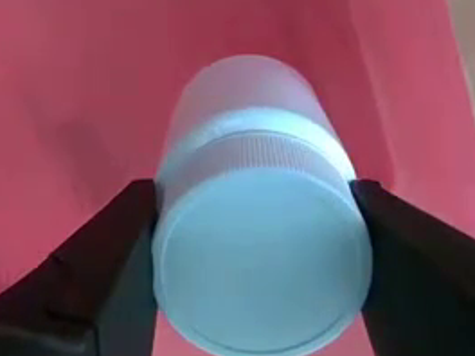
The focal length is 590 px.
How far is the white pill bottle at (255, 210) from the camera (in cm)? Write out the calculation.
Real size: about 3.0 cm
Edges: (159, 210), (358, 210)
Size in the image = 358 - 159 = 199 px
Distance from the camera = focal length * real size / size in the image = 590 * 3.0 / 199 = 8.9 cm
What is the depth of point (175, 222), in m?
0.09
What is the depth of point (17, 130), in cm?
19.7
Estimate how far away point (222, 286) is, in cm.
9.0
